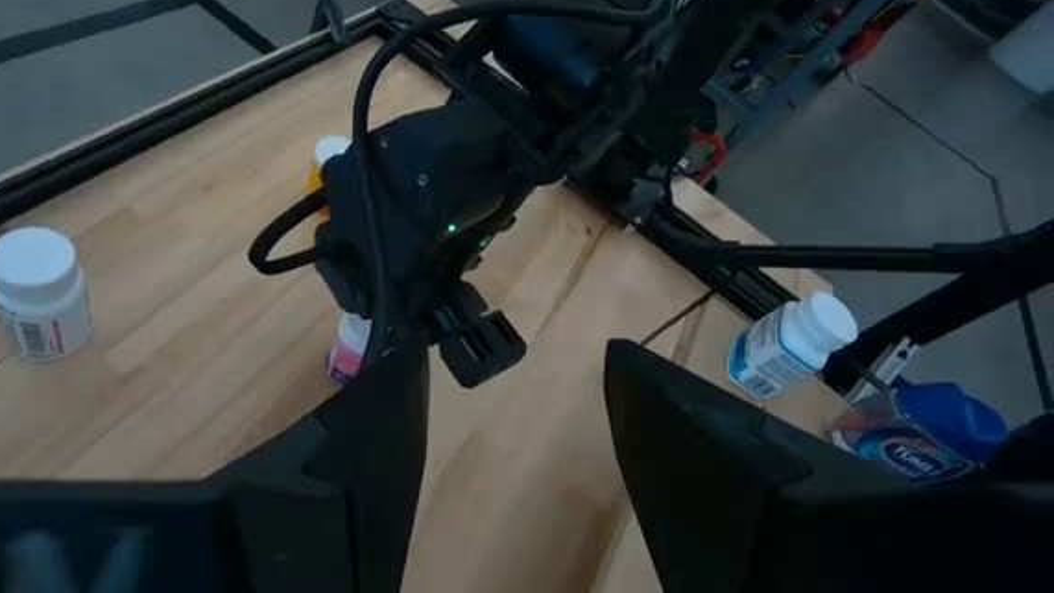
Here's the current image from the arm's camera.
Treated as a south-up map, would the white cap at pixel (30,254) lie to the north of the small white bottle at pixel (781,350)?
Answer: No
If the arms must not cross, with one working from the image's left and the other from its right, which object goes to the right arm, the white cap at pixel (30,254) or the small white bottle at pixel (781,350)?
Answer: The small white bottle
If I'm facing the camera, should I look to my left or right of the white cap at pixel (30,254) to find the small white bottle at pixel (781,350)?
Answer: Left
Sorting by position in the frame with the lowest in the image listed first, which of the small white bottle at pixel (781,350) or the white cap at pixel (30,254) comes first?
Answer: The small white bottle
